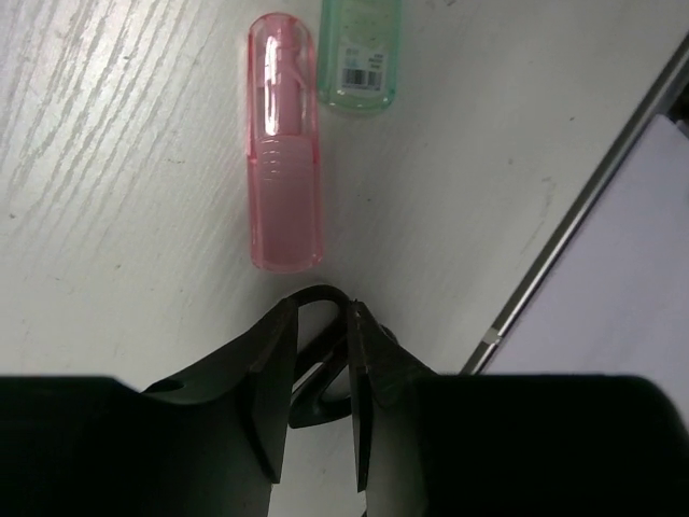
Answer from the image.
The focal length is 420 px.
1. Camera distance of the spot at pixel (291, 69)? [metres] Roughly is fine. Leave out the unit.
0.14
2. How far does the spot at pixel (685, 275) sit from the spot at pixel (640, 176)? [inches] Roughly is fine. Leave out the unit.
3
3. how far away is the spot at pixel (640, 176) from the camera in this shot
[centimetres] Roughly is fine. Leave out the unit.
19
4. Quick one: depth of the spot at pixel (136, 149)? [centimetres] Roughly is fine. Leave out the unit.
14
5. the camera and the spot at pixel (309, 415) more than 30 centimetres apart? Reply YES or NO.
NO
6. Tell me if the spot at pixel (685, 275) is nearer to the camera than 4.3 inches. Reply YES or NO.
NO
